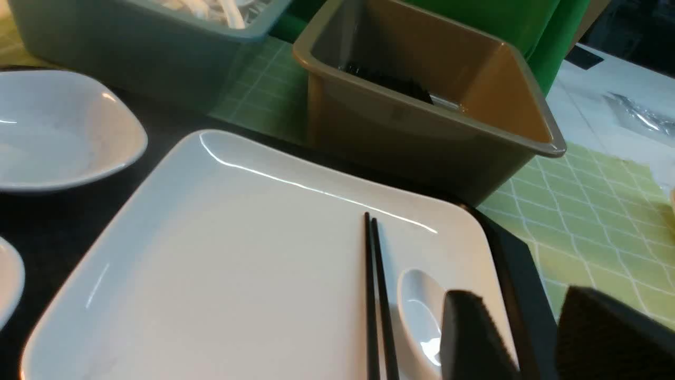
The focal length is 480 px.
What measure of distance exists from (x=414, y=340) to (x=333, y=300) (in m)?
0.055

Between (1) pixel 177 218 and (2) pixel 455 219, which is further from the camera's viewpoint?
(2) pixel 455 219

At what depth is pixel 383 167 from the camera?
422 millimetres

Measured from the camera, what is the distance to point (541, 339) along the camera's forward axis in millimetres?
286

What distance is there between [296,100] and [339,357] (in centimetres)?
31.3

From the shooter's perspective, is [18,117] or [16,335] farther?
[18,117]

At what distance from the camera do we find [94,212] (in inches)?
11.75

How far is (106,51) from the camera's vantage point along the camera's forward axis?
0.391 metres

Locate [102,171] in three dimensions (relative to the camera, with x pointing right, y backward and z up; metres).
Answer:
(-0.144, -0.283, 0.016)

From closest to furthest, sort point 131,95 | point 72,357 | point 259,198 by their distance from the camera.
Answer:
point 72,357 < point 259,198 < point 131,95

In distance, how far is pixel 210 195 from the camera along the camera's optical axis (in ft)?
1.089

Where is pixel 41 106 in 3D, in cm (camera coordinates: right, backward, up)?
(-21.4, -33.6, 6.4)

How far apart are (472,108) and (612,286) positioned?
0.280m

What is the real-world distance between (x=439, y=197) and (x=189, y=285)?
23.0 centimetres

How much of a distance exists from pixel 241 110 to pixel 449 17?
0.305 m

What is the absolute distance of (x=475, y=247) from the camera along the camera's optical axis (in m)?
0.343

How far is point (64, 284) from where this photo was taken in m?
0.235

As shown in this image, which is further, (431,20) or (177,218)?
(431,20)

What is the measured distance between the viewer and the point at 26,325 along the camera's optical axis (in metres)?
0.228

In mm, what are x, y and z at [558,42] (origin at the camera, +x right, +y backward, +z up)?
(273, -622, 202)

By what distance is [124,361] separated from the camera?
0.753ft

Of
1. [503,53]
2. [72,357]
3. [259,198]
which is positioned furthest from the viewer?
[503,53]

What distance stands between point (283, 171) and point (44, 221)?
0.507 feet
